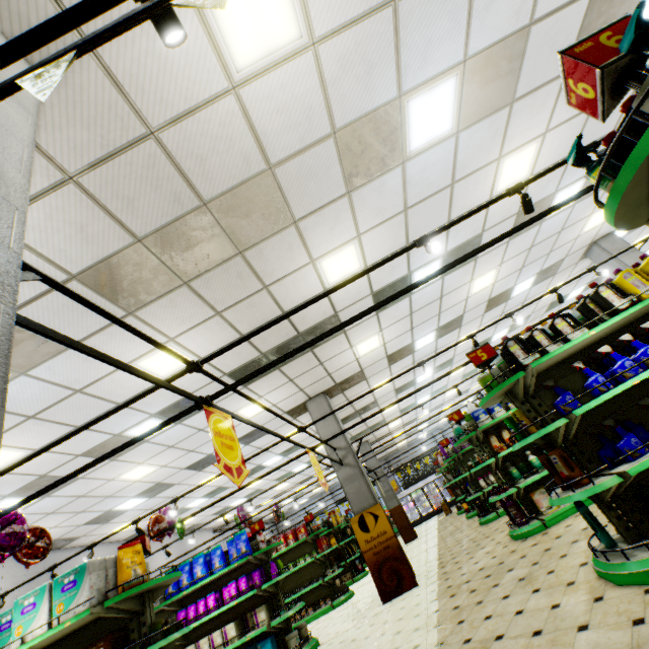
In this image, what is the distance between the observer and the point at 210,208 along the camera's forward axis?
3.94m

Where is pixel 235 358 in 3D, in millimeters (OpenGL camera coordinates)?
(-1804, -691, -6598)

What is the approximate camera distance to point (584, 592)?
123 inches

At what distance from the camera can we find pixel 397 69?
3623 millimetres

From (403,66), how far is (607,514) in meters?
5.20

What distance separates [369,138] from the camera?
4121mm

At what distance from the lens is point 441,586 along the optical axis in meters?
5.80

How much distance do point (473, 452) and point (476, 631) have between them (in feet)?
25.6

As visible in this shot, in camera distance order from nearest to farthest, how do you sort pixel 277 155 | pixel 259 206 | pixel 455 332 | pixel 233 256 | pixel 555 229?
1. pixel 277 155
2. pixel 259 206
3. pixel 233 256
4. pixel 555 229
5. pixel 455 332

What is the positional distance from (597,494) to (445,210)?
181 inches

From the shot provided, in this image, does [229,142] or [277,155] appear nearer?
[229,142]

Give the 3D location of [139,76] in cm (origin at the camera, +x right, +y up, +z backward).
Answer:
(-158, 212, -277)

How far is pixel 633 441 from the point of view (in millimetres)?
3188

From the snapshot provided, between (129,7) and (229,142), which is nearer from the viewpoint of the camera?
(129,7)

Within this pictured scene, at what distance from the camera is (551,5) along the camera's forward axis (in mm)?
3809

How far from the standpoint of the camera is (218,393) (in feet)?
10.5

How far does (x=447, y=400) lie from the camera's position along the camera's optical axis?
19.1 m

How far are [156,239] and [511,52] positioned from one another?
196 inches

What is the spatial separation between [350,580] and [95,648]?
10.9 metres

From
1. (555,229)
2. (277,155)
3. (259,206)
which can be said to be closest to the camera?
(277,155)

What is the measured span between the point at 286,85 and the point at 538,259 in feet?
28.8

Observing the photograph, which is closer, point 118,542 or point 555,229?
point 555,229

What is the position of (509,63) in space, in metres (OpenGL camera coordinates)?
(2.37, 3.34, -4.15)
